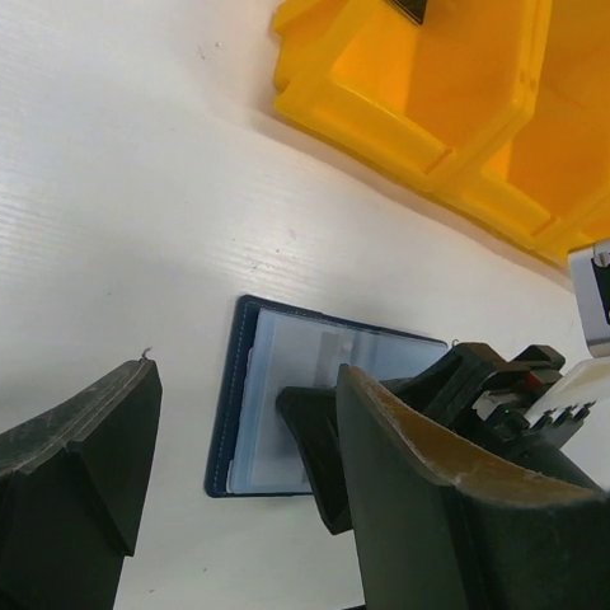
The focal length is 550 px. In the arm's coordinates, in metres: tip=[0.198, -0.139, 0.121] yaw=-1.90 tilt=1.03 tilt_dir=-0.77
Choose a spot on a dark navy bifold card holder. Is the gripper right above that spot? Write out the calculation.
Dark navy bifold card holder: at (320, 342)
Where the gripper would land: (104, 347)
Offset right in the image ≈ 0.122 m
Offset up in the image ≈ -0.002 m
Image right, in the arm's axes = (cos(yaw), sin(yaw)) = (cos(-1.90), sin(-1.90)) = (-0.323, -0.946)
Image up, in the arm's axes = (-sin(yaw), cos(yaw)) = (0.946, -0.323)
Move = offset right × image right + offset up × image up = 0.122 × (-0.323, -0.946) + (-0.002) × (0.946, -0.323) = (-0.041, -0.115) m
New position = tip + move = (0.198, -0.139) + (-0.041, -0.115) = (0.157, -0.254) m
Distance to move = √((-0.041)² + (-0.115)²) = 0.122 m
Lined up (within 0.02 m)? 0.122 ≥ 0.02, so no
